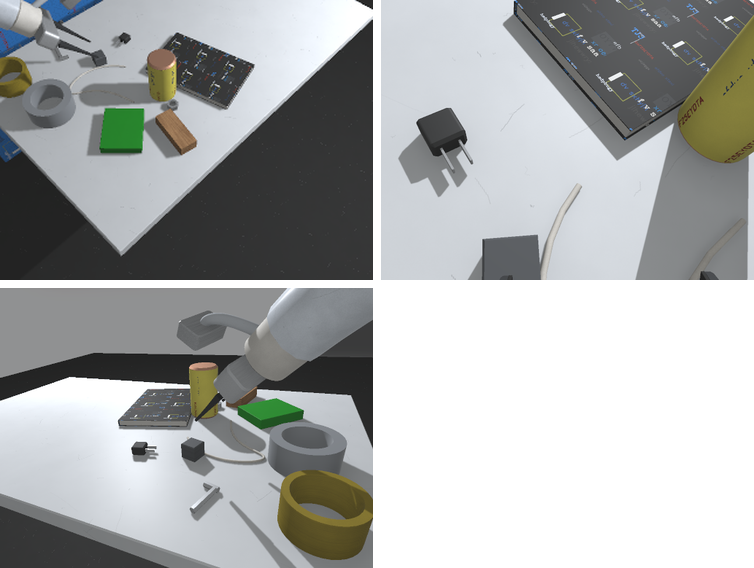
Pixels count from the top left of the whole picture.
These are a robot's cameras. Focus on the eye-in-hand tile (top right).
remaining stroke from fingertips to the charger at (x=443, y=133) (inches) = 4.0
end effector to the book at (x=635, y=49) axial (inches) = 7.7
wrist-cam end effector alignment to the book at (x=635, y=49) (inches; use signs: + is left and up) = (-1.8, 3.1)
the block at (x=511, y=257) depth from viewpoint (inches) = 6.5
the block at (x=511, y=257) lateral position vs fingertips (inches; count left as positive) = 1.7
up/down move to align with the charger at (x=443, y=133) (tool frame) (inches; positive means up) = 1.1
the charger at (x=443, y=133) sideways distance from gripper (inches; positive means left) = 3.8
